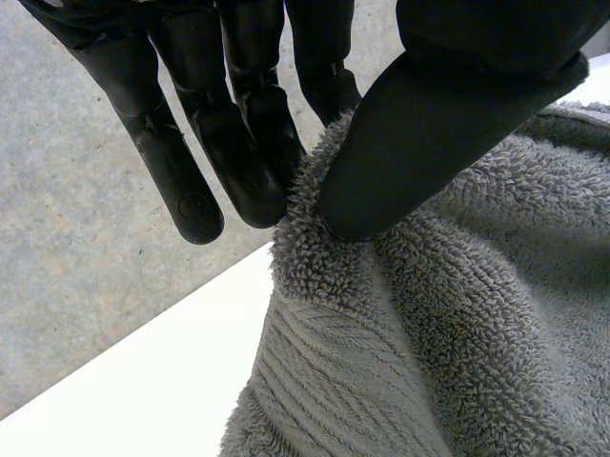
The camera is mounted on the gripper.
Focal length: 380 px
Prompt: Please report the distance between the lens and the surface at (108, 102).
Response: 537 mm

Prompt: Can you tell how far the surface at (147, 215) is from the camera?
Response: 573 mm

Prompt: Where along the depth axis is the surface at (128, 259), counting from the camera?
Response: 567 mm

